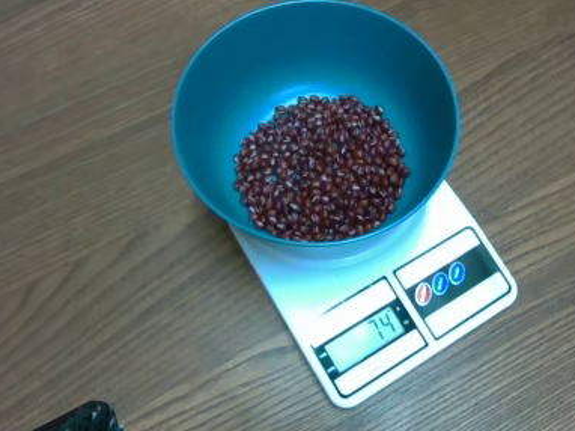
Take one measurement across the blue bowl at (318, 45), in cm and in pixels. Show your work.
Actual size ≈ 16.6 cm
Opposite edges: (172, 122), (459, 122)
Apparent size = 459 - 172 = 287 px
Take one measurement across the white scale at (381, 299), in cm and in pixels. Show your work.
Actual size ≈ 15.0 cm
Opposite edges: (286, 322), (468, 212)
Apparent size = √((468 - 286)² + (322 - 212)²) = 213 px
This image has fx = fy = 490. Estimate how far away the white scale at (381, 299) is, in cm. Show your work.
Depth = focal length × actual size / apparent size = 490 × 15.0 / 213 = 34.5 cm
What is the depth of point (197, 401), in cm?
32.6
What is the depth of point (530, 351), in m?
0.346
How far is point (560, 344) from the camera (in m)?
0.348
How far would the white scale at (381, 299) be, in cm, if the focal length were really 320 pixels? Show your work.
Depth = focal length × actual size / apparent size = 320 × 15.0 / 213 = 22.5 cm
